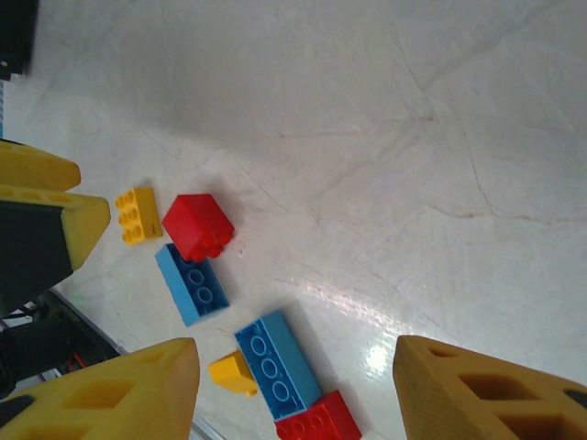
The range from the camera to the point at (357, 187) is 215 millimeters.
The range from the camera to the red brick @ (316, 419) is 221 millimeters.
The range from the camera to the blue brick @ (276, 362) is 236 millimeters.
